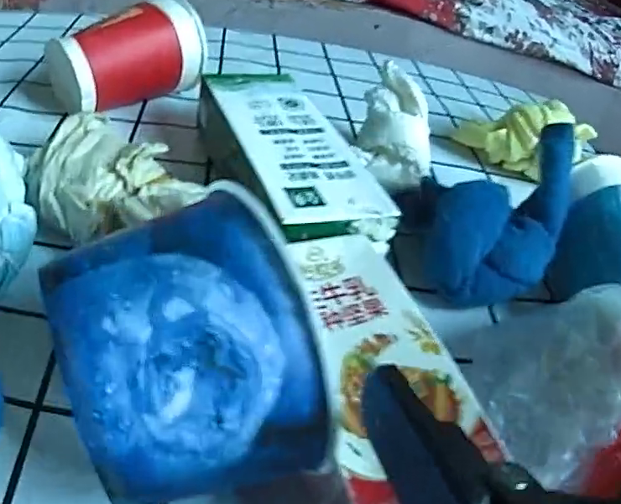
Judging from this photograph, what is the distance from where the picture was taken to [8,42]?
13.31 inches

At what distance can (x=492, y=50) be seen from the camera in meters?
0.53

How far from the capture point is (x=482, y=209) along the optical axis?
0.675 feet

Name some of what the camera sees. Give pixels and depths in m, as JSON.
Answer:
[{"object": "blue cup", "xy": [183, 366], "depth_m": 0.096}]

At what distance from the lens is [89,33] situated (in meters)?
0.25

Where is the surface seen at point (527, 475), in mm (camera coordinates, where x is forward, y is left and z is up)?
(83, -42, -40)

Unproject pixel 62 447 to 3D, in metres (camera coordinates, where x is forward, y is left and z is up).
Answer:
(0.135, 0.072, -0.061)

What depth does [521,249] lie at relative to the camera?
207mm

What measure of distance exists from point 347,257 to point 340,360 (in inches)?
1.68

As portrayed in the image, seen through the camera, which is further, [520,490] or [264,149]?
[264,149]

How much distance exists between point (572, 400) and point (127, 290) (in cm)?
15.0

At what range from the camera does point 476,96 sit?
440 mm

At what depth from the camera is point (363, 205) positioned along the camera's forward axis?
0.671 ft

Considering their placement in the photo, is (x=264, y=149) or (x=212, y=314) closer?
(x=212, y=314)

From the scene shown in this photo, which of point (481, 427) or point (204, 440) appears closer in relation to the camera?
point (204, 440)

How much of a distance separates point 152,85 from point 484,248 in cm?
20.1

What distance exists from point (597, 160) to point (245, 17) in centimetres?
38.0

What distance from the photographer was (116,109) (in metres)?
0.28
